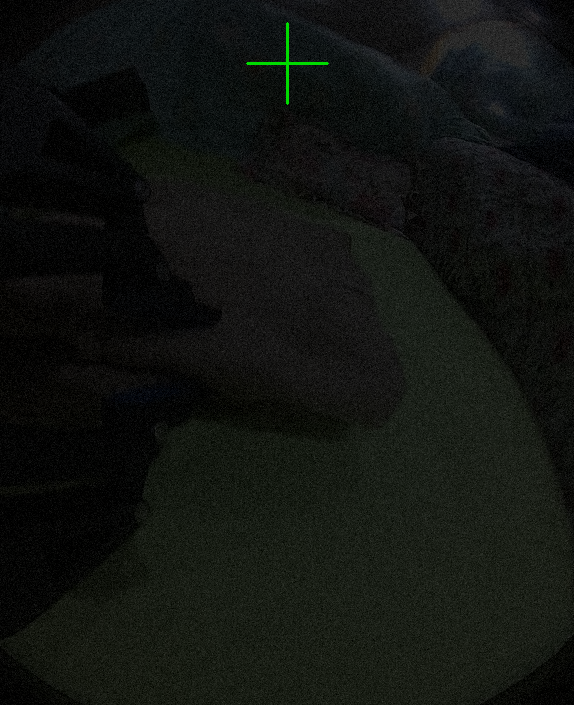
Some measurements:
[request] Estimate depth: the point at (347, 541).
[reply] 11.7 cm
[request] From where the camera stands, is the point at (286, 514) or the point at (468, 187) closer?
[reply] the point at (286, 514)
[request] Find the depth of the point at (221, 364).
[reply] 10.9 cm
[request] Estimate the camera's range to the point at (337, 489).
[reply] 13.8 cm
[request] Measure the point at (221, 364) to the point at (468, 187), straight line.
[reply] 59.4 cm
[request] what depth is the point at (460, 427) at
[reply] 20.0 cm
